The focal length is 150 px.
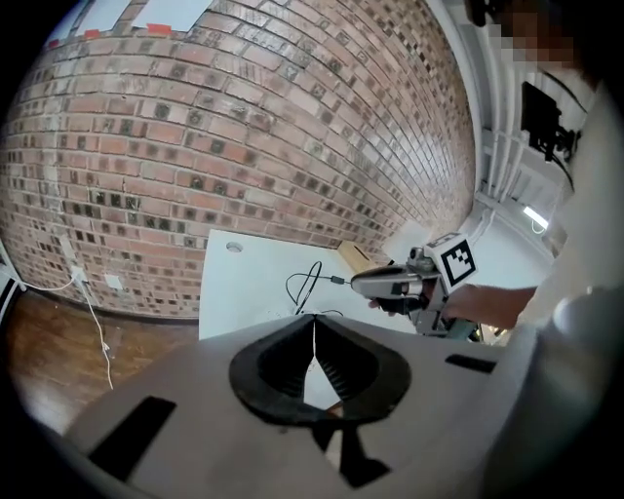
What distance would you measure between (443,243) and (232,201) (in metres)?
0.578

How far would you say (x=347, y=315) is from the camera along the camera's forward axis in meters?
0.466

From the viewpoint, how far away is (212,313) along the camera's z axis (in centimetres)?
26.7

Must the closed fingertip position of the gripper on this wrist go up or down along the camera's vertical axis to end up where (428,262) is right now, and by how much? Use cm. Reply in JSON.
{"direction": "up", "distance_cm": 2.7}

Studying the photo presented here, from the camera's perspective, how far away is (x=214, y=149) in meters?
0.346

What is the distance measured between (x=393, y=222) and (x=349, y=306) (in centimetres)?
77.6

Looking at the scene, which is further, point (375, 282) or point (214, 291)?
point (214, 291)

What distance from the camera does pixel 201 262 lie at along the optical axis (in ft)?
1.794

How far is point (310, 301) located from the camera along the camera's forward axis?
0.447 m

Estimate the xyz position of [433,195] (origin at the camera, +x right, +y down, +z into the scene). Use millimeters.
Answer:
(1058, -437, 1054)

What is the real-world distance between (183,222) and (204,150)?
26.2 cm

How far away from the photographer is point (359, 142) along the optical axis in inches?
20.76

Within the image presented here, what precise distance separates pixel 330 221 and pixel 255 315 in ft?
1.795

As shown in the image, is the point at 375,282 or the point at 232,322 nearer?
the point at 375,282

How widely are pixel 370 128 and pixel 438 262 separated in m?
0.624

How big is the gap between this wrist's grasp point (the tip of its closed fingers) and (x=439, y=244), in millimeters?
193

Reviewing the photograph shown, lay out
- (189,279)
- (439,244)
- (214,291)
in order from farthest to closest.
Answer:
1. (189,279)
2. (214,291)
3. (439,244)

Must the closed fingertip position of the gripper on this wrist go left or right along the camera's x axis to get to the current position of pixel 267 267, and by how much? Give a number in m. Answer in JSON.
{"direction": "left", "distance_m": 0.164}

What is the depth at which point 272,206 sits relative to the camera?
0.551m

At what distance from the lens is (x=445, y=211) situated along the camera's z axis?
142.3cm

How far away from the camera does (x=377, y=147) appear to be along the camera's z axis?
57.2cm

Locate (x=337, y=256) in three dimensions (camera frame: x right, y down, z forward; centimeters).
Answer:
(13.7, 6.9, 82.4)

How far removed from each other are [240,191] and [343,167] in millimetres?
421

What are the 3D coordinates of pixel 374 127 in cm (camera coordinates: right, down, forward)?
(26.1, -50.4, 50.3)

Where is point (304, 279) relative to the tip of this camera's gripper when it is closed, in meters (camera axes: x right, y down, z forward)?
(-0.041, 0.073, 0.415)

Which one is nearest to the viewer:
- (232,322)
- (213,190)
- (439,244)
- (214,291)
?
(439,244)

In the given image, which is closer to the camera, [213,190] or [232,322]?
[232,322]
